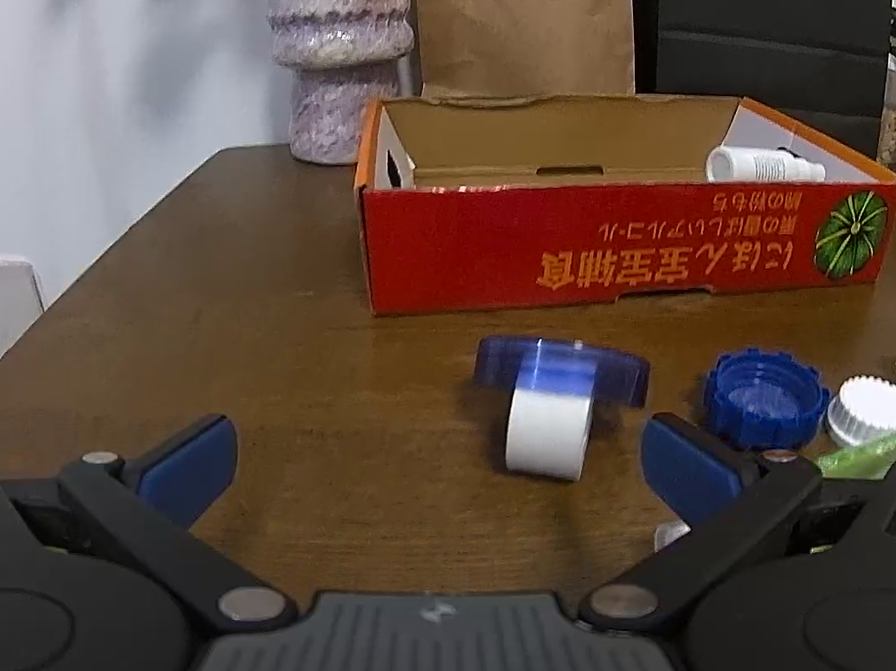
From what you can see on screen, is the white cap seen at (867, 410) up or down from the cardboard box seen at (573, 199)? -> down
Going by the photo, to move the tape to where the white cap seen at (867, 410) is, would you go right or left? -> right
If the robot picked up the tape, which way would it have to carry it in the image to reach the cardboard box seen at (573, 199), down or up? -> up
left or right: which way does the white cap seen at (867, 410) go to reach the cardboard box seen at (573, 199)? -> left
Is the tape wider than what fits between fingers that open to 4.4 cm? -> nope
